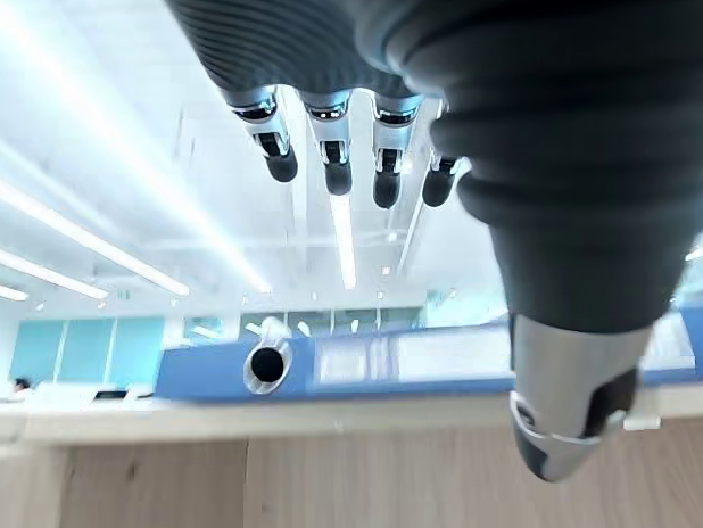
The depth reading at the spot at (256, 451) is 51.4 centimetres.
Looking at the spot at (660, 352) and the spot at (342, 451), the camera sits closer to the spot at (660, 352).
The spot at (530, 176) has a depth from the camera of 5.4 centimetres.
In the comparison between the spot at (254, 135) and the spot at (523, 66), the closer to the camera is the spot at (523, 66).
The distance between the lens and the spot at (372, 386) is 22.0 centimetres.
